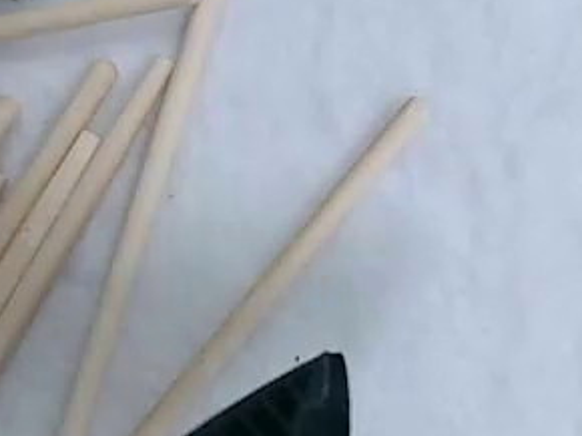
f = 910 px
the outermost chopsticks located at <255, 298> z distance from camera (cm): 20
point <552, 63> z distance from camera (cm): 21
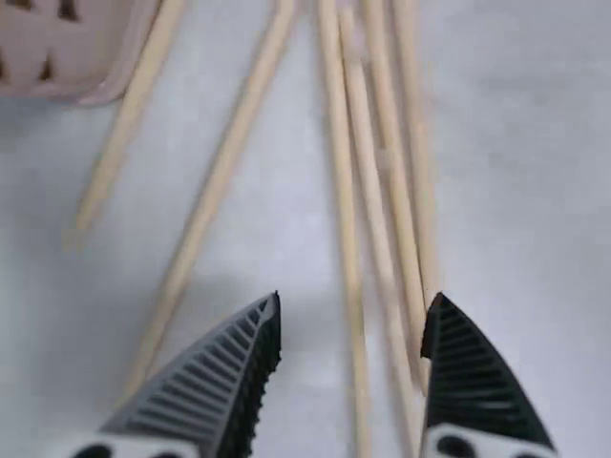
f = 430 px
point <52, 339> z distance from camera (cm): 16
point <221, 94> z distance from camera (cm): 12
